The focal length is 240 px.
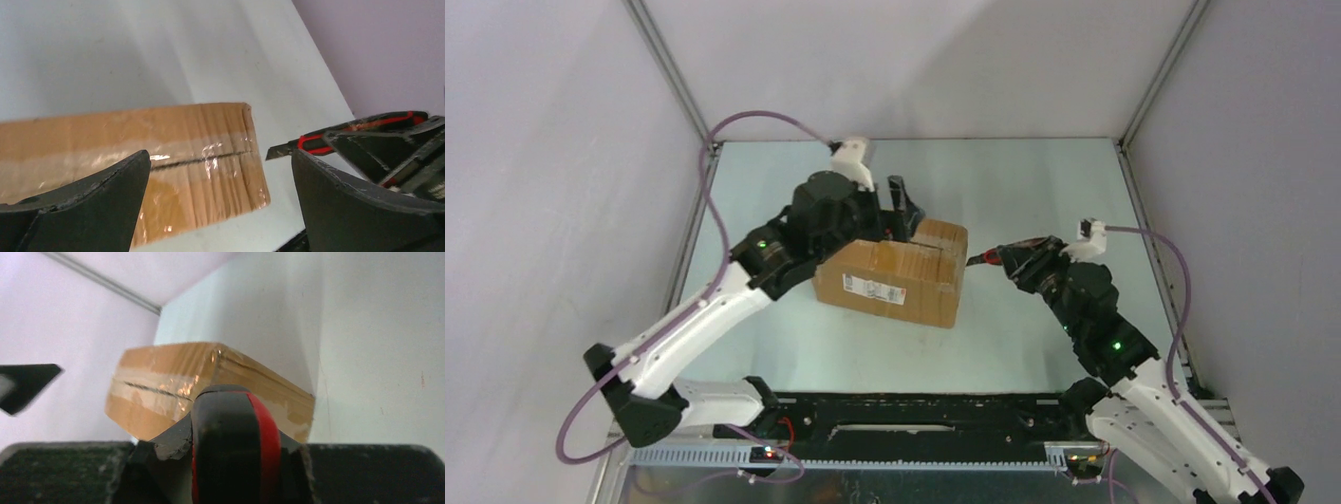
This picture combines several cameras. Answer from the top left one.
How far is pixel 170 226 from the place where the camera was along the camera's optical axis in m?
0.241

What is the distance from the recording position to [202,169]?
26.7cm

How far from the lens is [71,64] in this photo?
45.3cm

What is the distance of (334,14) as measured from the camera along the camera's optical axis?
706mm

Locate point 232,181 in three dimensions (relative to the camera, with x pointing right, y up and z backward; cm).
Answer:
(1.2, -6.3, -27.6)

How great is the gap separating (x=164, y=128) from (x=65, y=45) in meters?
0.342

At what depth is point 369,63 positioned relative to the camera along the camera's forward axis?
0.667 m

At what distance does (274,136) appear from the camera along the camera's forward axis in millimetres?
576

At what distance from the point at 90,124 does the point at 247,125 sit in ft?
0.581

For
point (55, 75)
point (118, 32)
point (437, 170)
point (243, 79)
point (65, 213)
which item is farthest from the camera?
point (243, 79)

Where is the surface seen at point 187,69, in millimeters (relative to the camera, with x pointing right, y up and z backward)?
(-80, 128, -543)

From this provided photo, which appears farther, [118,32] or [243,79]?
[243,79]

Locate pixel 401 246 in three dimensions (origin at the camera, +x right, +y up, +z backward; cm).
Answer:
(4.5, -3.0, -6.0)

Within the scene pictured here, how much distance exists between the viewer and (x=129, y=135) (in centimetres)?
24.9

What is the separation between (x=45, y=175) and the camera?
21.4 centimetres

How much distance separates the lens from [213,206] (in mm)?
260

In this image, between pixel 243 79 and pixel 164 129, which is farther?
pixel 243 79

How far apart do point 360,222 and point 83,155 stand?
23.3cm

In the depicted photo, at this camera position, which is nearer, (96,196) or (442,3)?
(96,196)

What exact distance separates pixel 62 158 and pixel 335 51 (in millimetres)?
762

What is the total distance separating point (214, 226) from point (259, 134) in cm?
22.5

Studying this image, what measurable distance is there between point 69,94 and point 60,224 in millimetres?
442

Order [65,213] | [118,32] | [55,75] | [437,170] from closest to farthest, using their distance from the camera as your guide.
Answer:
[65,213] < [437,170] < [55,75] < [118,32]
